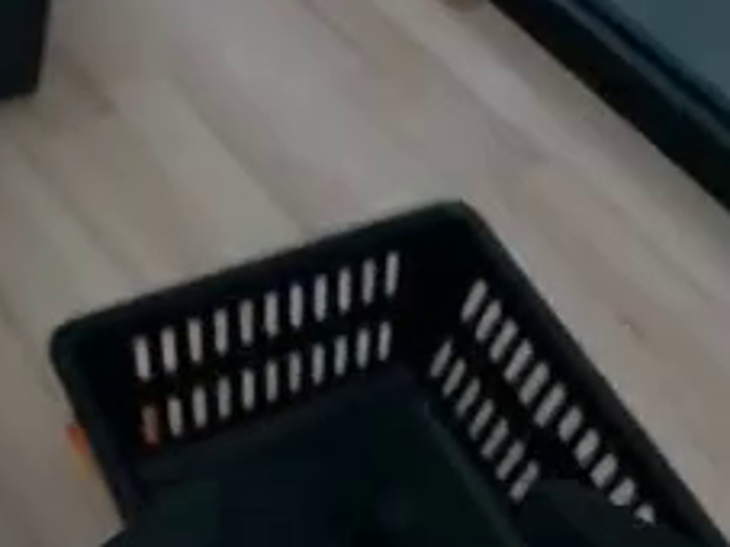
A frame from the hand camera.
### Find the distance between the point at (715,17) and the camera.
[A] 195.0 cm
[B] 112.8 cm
[A]

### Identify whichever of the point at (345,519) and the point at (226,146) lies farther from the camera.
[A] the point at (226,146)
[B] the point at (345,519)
[A]

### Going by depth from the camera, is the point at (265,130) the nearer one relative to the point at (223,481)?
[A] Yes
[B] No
[B]

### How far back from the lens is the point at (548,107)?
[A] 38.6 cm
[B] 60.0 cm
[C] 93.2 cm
[A]

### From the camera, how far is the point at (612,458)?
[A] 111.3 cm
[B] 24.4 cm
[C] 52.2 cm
[B]

